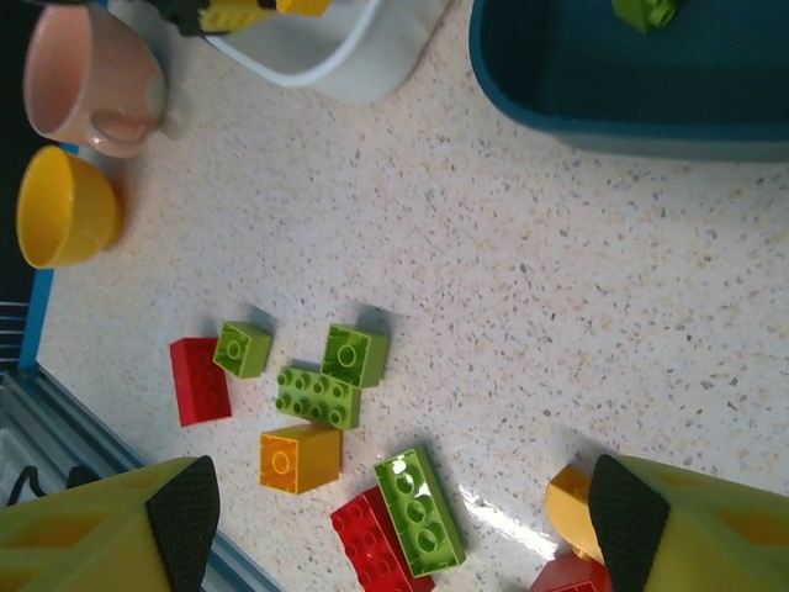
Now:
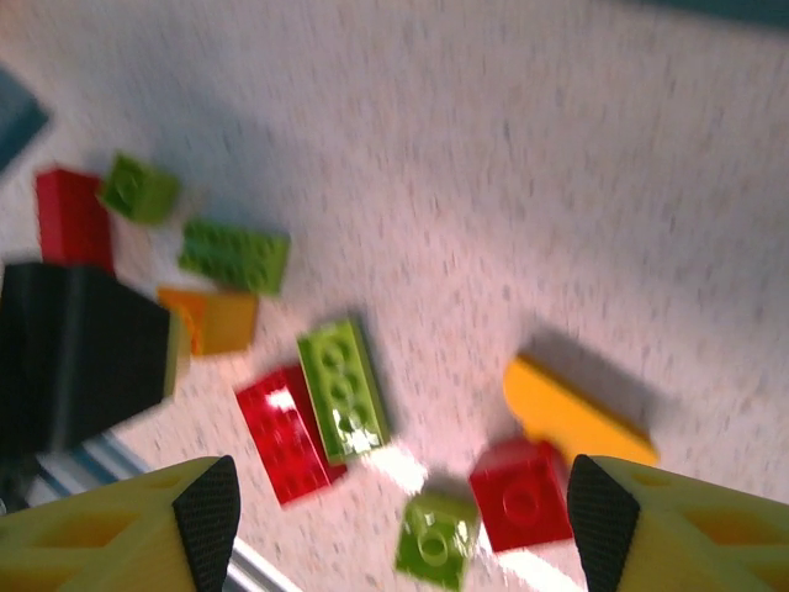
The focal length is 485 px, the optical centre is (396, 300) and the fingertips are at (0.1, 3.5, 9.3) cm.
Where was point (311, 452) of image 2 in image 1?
[397, 569]
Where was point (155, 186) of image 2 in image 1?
[254, 344]
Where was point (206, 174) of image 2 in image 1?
[292, 329]
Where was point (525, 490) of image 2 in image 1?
out of view
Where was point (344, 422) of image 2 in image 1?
[422, 540]
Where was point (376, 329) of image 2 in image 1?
[441, 454]
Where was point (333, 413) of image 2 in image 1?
[412, 532]
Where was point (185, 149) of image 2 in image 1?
[274, 310]
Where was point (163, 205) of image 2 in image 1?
[263, 360]
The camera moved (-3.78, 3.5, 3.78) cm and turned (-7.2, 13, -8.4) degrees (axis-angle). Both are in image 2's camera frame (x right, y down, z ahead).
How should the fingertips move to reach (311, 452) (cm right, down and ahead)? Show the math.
In image 1: (397, 569)
Lens distortion: small
With the camera's turn undone = (397, 569) rotated by (7.2, -13, 8.4) degrees = (254, 491)
Parallax in x = 254 − 311 = -57 px
Pixels from centre = 254 − 396 = -142 px
Depth = (focal length × move right − pixels from centre × move ahead) / parallax = (485 × (-3.78) − (-142) × 3.78) / (-57) = (-1833.3 − (-536.76)) / (-57) = -1296.54 / (-57) = 22.7 cm
Right of the camera = (x − centre x) × depth / focal length = (311 − 396) × 22.7 / 485 = -4.0 cm
Down from the camera = (y − centre y) × depth / focal length = (452 − 300) × 22.7 / 485 = 7.1 cm
From the fingertips = (right, down, depth) − fingertips = (-4.0, 7.1, 22.7) − (0.1, 3.5, 9.3) = (-4.1, 3.6, 13.4) cm
If I closed now, would that point be between the fingertips? no
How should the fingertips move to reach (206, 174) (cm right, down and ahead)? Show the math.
In image 1: (292, 329)
Lens distortion: small
With the camera's turn undone = (292, 329) rotated by (7.2, -13, 8.4) degrees = (170, 242)
Parallax in y = 242 − 174 = 68 px
Pixels from centre = 242 − 300 = -58 px
Depth = (focal length × move down − pixels from centre × move ahead) / parallax = (485 × 3.5 − (-58) × 3.78) / 68 = (1697.5 − (-219.24)) / 68 = 1916.74 / 68 = 28.2 cm
Right of the camera = (x − centre x) × depth / focal length = (206 − 396) × 28.2 / 485 = -11.0 cm
Down from the camera = (y − centre y) × depth / focal length = (174 − 300) × 28.2 / 485 = -7.3 cm
From the fingertips = (right, down, depth) − fingertips = (-11.0, -7.3, 28.2) − (0.1, 3.5, 9.3) = (-11.1, -10.8, 18.9) cm
If I closed now, would that point be between the fingertips? no
